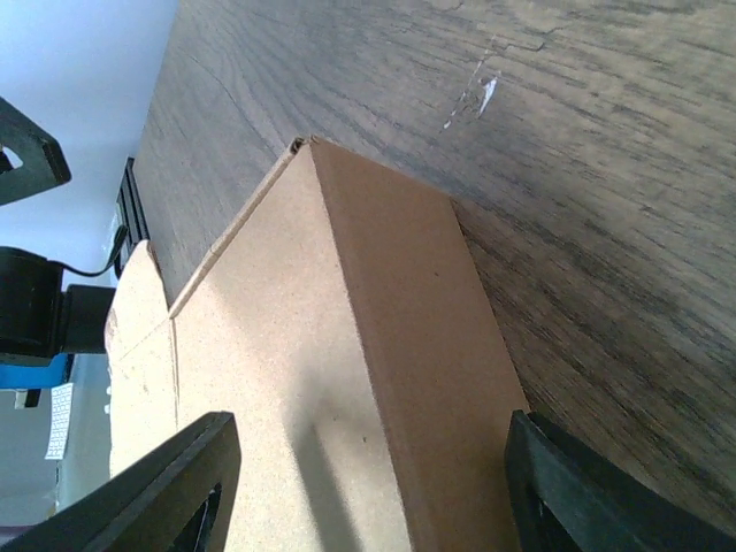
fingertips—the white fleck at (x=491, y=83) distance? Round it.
0.12 metres

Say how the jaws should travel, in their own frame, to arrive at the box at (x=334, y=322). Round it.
left by 0.01 metres, up by 0.02 metres and forward by 0.01 metres

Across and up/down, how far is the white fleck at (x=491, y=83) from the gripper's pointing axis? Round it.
right by 0.04 metres and up by 0.07 metres

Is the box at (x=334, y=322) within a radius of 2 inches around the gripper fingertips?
yes

